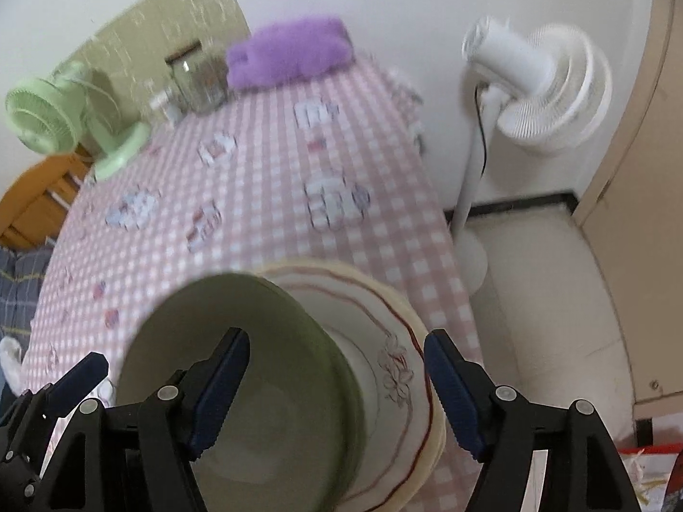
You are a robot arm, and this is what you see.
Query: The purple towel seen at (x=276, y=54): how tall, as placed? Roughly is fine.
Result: 9 centimetres.
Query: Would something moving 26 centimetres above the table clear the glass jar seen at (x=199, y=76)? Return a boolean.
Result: True
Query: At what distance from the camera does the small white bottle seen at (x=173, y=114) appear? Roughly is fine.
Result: 46 centimetres.
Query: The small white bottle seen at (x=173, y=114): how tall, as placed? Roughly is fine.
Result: 7 centimetres.
